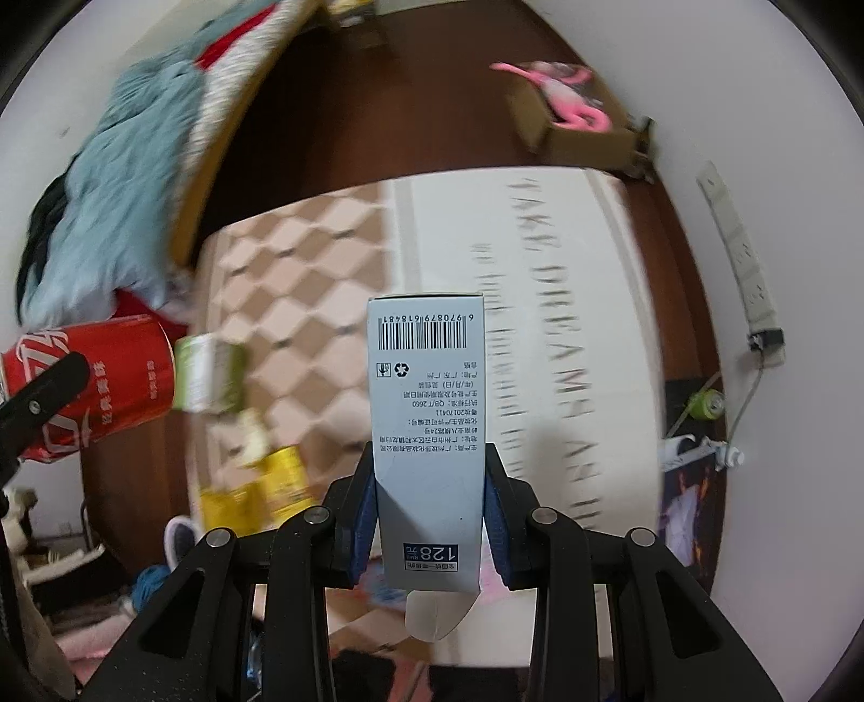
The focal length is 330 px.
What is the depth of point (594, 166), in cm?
67.8
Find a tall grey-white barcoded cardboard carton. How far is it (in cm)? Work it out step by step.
Pixel: (427, 359)
Edge pixels: (373, 445), (483, 443)
Span in pixels = √((483 - 373)² + (445 - 443)²) = 110 px
Physical span ≈ 3.2 cm
Depth = focal length · physical span / span in pixels = 330 · 3.2 / 110 = 9.6 cm
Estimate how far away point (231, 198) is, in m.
1.018
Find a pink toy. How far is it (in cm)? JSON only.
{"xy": [577, 115], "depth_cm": 61.6}
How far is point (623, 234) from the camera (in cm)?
29.4
